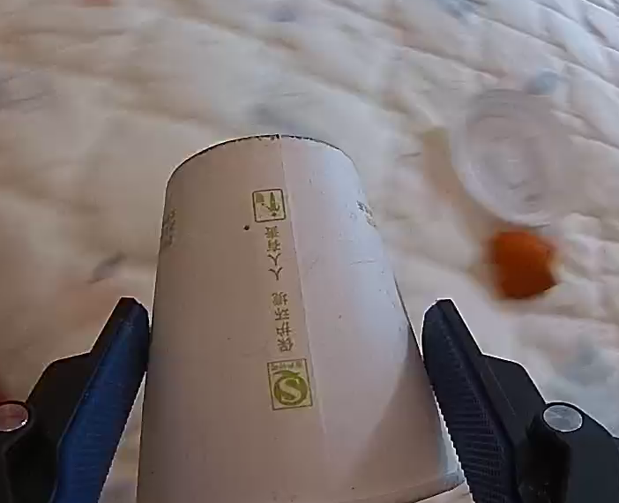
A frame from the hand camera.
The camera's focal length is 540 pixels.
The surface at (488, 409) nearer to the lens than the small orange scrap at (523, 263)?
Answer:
yes
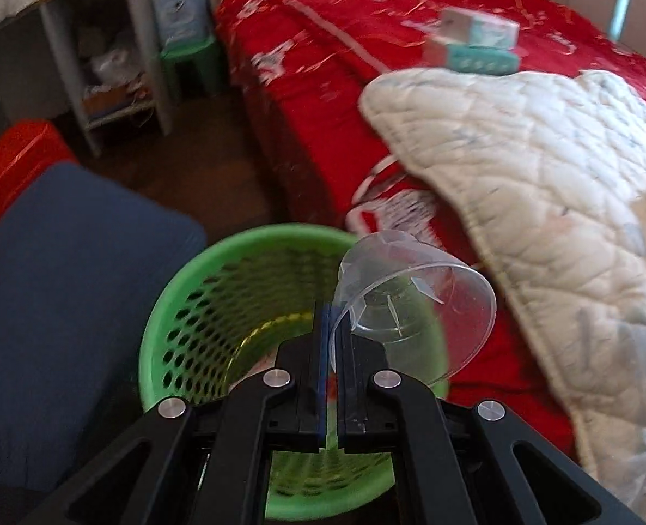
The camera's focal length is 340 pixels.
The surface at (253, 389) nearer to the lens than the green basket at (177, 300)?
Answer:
yes
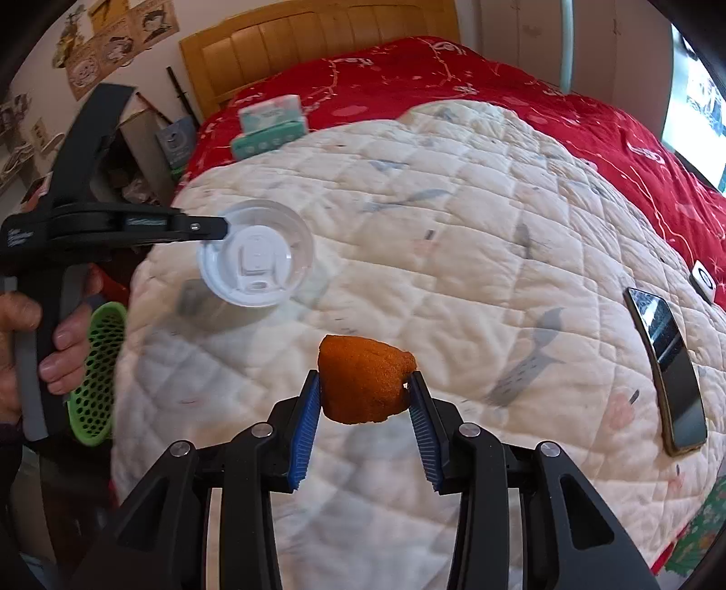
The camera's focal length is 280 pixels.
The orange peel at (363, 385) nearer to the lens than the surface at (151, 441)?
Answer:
yes
